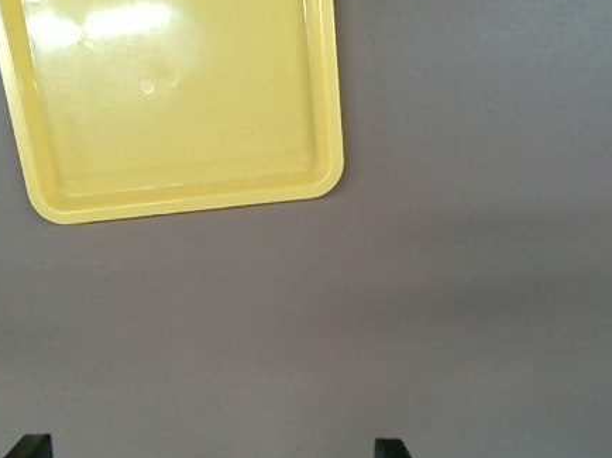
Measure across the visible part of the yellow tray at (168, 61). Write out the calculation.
Actual size ≈ 33.4 cm
Edge pixels: (6, 92), (335, 53)
Size in pixels = √((335 − 6)² + (92 − 53)²) = 331 px
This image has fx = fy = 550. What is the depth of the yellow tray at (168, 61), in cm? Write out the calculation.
Depth = focal length × actual size ÷ size in pixels = 550 × 33.4 ÷ 331 = 55.5 cm
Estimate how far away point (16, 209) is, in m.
0.608
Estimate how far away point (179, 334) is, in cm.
64.4
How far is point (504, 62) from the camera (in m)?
0.558
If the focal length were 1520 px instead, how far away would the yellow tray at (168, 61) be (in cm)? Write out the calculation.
Depth = focal length × actual size ÷ size in pixels = 1520 × 33.4 ÷ 331 = 153.4 cm
